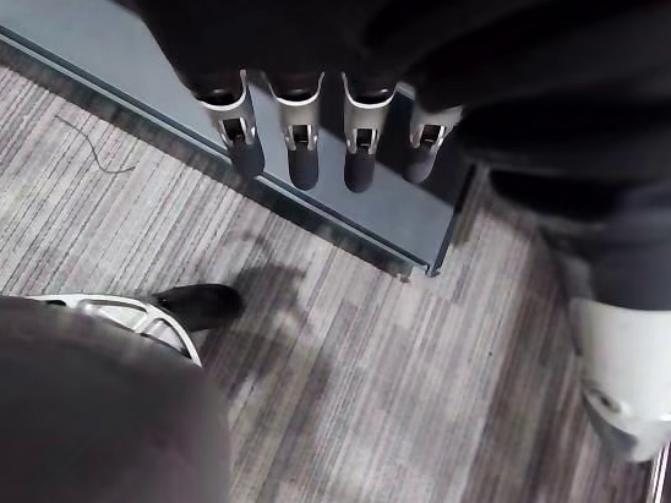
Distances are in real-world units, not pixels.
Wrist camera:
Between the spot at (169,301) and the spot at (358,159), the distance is 40.9 centimeters.
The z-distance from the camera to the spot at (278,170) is 47.4 centimeters.
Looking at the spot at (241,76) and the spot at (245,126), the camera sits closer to the spot at (241,76).
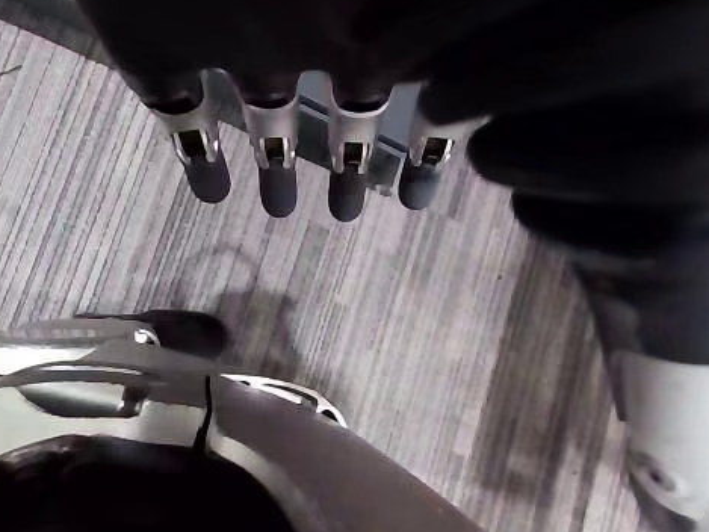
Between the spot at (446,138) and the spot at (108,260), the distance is 51.1 centimeters.
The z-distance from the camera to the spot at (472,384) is 67.0 centimeters.
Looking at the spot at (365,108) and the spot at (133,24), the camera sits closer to the spot at (133,24).
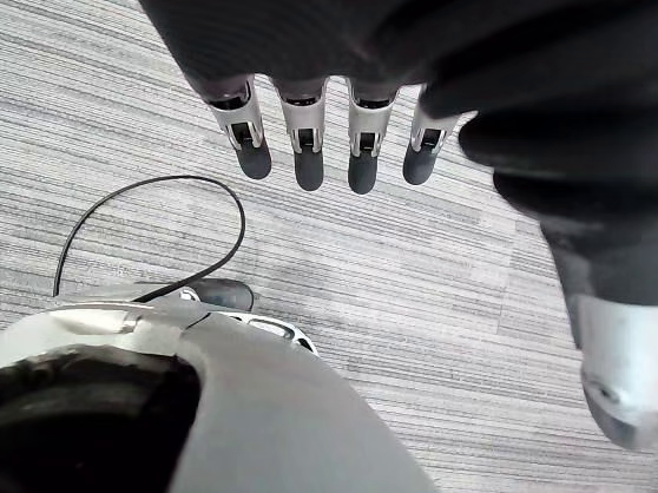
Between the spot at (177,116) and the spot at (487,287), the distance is 62.5 centimeters.
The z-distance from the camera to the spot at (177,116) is 59.3 centimeters.
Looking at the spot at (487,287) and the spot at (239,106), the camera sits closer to the spot at (239,106).
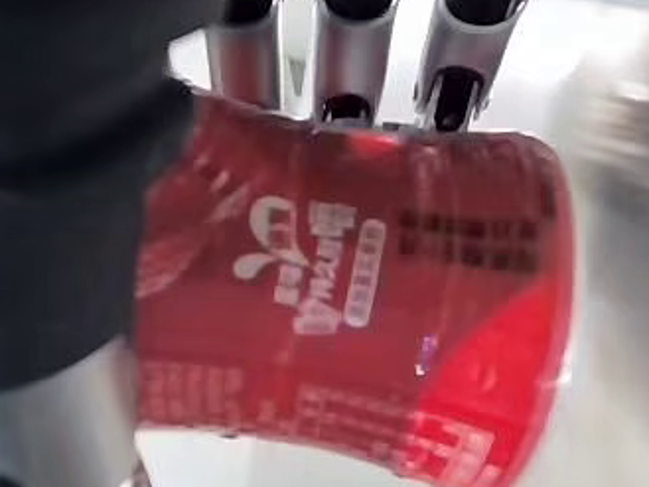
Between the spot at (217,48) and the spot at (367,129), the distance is 5.7 centimeters.
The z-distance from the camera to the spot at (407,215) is 10.2 centimeters.
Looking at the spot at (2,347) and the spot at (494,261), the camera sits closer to the spot at (2,347).
